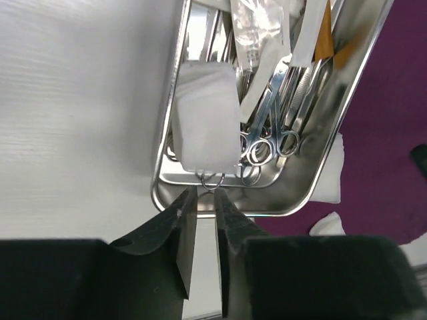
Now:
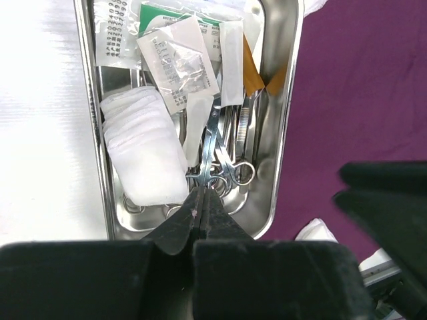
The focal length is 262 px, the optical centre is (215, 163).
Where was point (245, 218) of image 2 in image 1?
[279, 192]
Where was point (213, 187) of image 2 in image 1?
[256, 151]
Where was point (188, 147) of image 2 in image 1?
[248, 101]
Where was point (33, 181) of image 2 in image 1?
[81, 96]
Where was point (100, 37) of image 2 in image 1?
out of view
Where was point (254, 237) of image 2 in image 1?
[289, 211]
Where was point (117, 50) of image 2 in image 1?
out of view
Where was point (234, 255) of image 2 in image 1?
on the gripper
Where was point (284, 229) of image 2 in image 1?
[304, 216]
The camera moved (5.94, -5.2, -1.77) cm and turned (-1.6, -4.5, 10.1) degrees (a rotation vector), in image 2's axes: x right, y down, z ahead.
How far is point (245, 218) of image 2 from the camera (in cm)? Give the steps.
Match in image 1: (279, 192)
Lens distortion: small
Without the rotation = (279, 192) rotated by (1.6, 4.5, -10.1) degrees = (305, 171)
Disparity in x = 305 - 245 = 60 px
Pixels from centre = 305 - 215 = 90 px
Depth = (focal length × move right - pixels from centre × move ahead) / disparity = (262 × 5.94 - 90 × (-1.77)) / 60 = (1556.28 - (-159.3)) / 60 = 1715.58 / 60 = 28.6 cm
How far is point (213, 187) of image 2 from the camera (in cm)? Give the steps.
Match in image 1: (256, 151)
Lens distortion: small
Without the rotation = (256, 151) rotated by (1.6, 4.5, -10.1) degrees = (274, 134)
Disparity in x = 274 - 213 = 61 px
Pixels from centre = 274 - 215 = 59 px
Depth = (focal length × move right - pixels from centre × move ahead) / disparity = (262 × 5.94 - 59 × (-1.77)) / 61 = (1556.28 - (-104.43)) / 61 = 1660.71 / 61 = 27.2 cm
